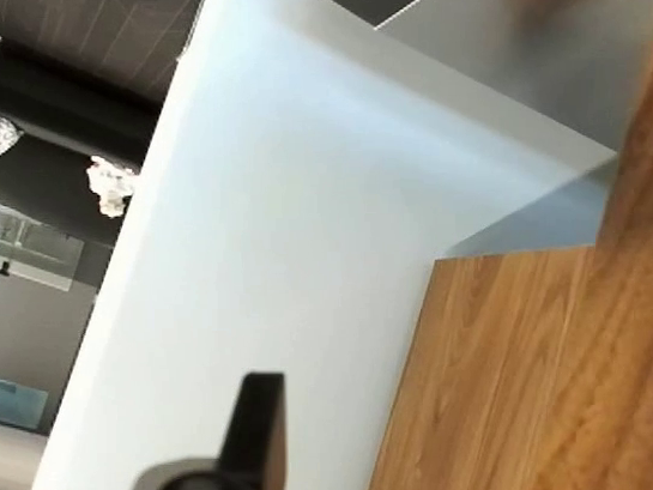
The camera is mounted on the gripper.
[INFO] the surface at column 13, row 484 depth estimate: 507.6 cm
[INFO] additional distance the surface at column 162, row 44 beyond the surface at column 209, row 297: 372.8 cm
[INFO] the surface at column 156, row 289 observed depth: 89.4 cm
[INFO] measured depth of the surface at column 194, row 218: 91.2 cm
